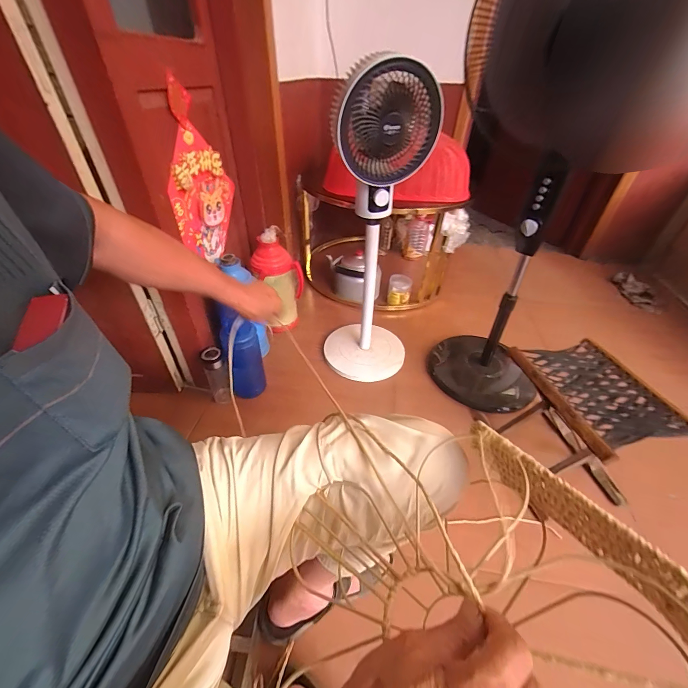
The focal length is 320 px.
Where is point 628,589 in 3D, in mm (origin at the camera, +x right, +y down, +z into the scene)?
(269, 232, 299)

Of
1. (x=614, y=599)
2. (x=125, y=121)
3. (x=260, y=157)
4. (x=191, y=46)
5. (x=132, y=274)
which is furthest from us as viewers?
(x=260, y=157)

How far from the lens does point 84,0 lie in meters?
0.465

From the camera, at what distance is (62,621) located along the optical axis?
0.638ft

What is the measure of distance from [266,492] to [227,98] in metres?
1.103

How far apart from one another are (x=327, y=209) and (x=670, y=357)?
1.590 m

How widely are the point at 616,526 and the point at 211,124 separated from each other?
1.247m

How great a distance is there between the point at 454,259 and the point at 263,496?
5.306ft

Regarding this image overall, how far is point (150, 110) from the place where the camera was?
667 mm

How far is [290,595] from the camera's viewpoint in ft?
1.746

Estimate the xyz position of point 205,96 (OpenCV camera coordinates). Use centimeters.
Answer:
(-39.7, -70.6, 90.2)

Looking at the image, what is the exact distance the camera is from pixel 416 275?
172.1cm

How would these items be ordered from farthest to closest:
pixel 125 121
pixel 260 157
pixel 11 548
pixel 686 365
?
1. pixel 686 365
2. pixel 260 157
3. pixel 125 121
4. pixel 11 548

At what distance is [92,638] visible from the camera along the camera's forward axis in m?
0.209

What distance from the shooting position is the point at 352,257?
139.5 cm

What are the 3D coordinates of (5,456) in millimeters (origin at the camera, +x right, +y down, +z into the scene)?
(-199, 66, 186)

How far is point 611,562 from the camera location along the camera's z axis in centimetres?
30.8

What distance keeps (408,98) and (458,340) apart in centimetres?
84.4

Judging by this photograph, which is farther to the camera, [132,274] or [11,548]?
[132,274]

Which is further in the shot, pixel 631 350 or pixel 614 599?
pixel 631 350

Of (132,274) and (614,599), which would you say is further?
(132,274)

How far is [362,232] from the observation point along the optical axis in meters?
1.645

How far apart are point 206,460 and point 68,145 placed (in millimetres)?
626
